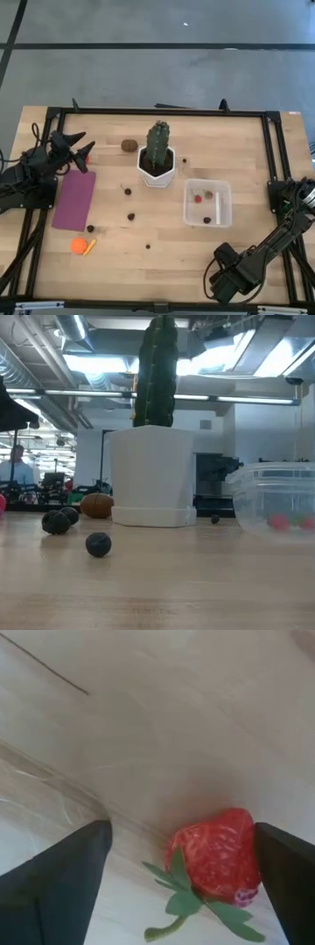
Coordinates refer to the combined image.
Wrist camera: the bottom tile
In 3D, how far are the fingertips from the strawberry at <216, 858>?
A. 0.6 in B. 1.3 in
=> A. 0.6 in
